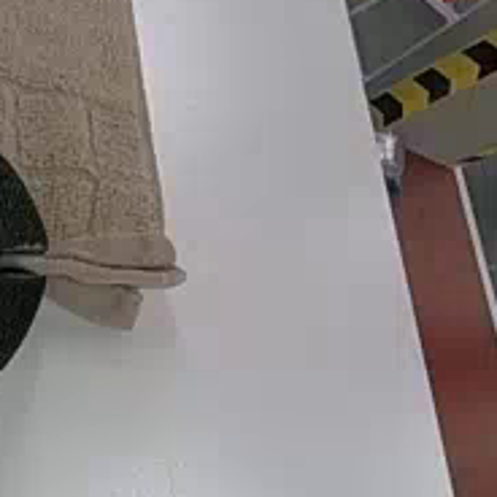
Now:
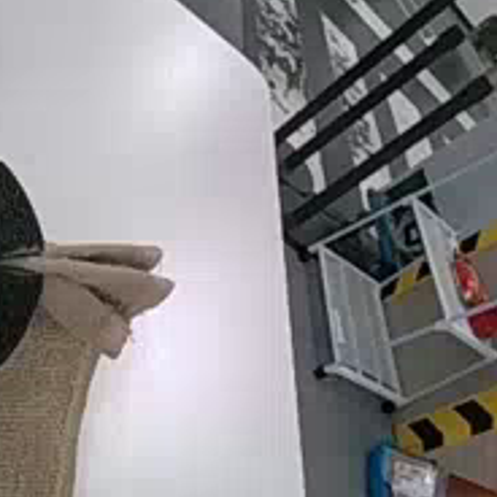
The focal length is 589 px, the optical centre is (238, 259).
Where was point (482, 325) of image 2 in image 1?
out of view
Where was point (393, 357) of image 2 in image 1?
[355, 37]
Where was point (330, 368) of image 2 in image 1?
hidden
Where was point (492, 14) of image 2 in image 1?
out of view
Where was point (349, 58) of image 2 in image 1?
out of view
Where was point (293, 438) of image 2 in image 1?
out of view
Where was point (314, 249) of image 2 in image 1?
out of view
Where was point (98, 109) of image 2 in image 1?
out of view
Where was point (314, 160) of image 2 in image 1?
out of view
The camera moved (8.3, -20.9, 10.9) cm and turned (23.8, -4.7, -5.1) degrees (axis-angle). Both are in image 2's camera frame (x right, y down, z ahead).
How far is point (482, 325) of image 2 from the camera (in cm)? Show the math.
Match in image 1: out of view, so can't triangulate
Depth by eye ≈ 183.0 cm
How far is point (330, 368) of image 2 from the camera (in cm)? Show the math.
Match in image 1: hidden, so can't triangulate
Depth by eye ≈ 198.6 cm
